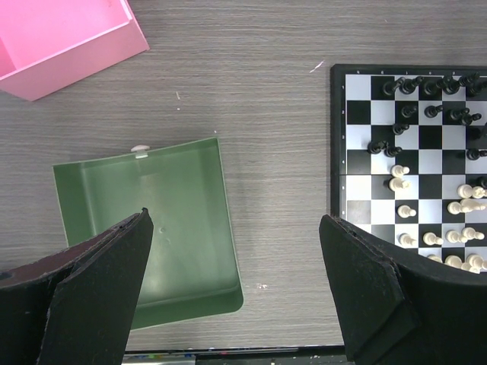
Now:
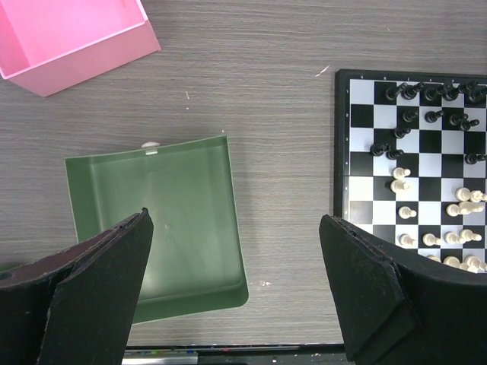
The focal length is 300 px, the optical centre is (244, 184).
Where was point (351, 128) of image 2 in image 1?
[348, 126]
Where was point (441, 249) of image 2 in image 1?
[442, 248]
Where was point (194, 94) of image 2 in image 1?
[185, 94]
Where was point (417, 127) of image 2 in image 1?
[416, 122]
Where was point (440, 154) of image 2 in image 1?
[440, 150]
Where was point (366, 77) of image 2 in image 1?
[362, 71]
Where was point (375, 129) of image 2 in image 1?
[373, 126]
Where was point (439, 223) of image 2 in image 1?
[440, 222]
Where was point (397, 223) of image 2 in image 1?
[396, 222]
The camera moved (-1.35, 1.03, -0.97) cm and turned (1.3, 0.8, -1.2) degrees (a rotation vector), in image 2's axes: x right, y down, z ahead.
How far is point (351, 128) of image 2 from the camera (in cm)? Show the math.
Match in image 1: (348, 126)
Lens distortion: small
Corrected for the turn = (348, 126) rotated by (-1.3, -0.8, 1.2) degrees = (344, 135)
Shift in x = 344 - 351 = -7 px, too small to triangulate
Estimated depth ~ 39.3 cm
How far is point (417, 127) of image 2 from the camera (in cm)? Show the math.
Match in image 1: (416, 122)
Lens distortion: small
Corrected for the turn = (416, 122) rotated by (-1.3, -0.8, 1.2) degrees = (411, 133)
Shift in x = 411 - 417 = -6 px, too small to triangulate
Estimated depth ~ 39.6 cm
